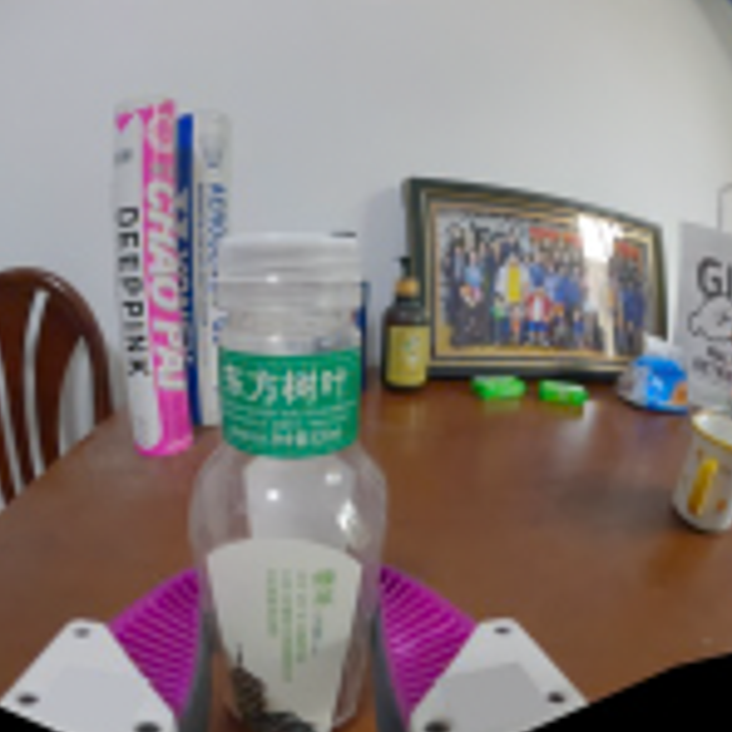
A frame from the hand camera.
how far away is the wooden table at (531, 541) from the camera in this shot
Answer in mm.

301 mm

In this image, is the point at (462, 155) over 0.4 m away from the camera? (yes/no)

yes

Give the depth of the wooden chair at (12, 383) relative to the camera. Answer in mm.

569 mm

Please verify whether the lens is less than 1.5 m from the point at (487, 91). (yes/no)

yes

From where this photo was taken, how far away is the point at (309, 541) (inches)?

3.8 in

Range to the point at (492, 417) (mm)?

565 mm

